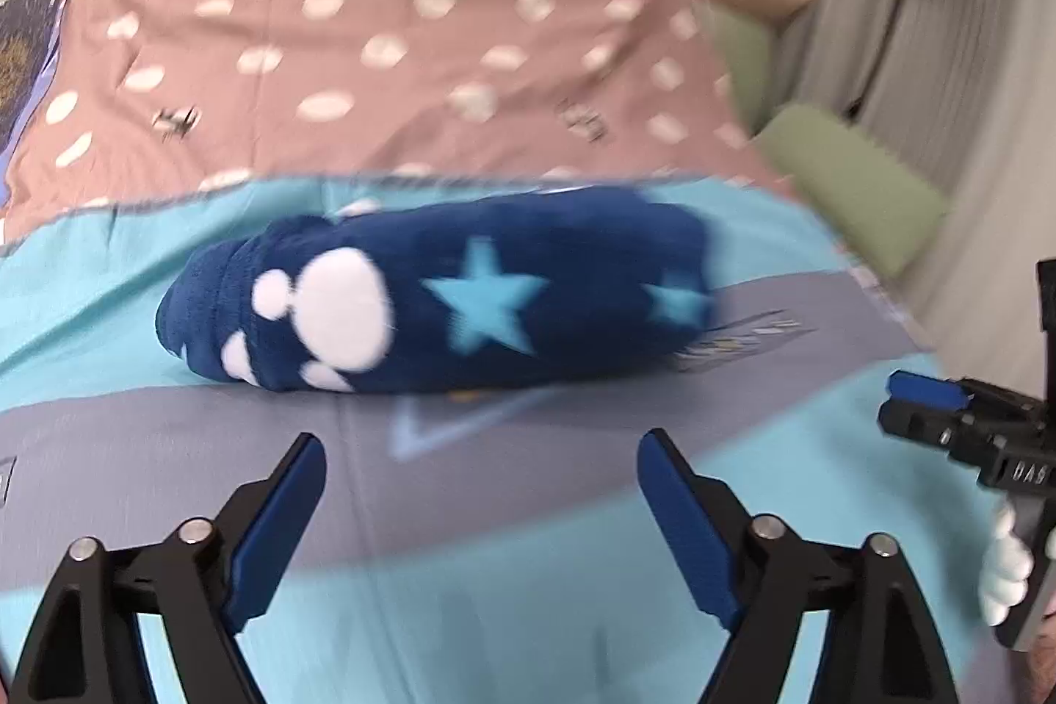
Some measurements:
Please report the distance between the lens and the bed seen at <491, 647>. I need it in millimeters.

Approx. 128 mm.

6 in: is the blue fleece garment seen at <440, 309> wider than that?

No.

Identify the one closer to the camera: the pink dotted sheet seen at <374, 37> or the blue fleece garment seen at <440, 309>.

The blue fleece garment.

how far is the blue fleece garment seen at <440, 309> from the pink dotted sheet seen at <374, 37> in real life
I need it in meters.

Approx. 0.617 m.

